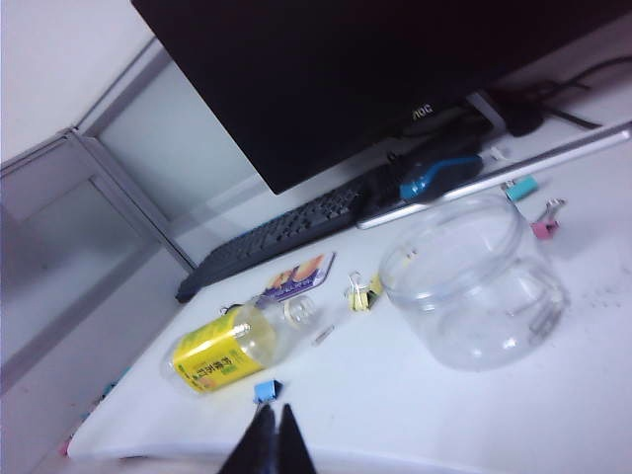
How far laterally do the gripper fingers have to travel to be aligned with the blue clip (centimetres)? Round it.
Left 4 cm
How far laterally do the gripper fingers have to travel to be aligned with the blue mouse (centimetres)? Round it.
Right 13 cm
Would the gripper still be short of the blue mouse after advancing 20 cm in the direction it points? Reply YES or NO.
YES
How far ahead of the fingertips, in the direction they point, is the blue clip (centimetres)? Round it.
20 cm
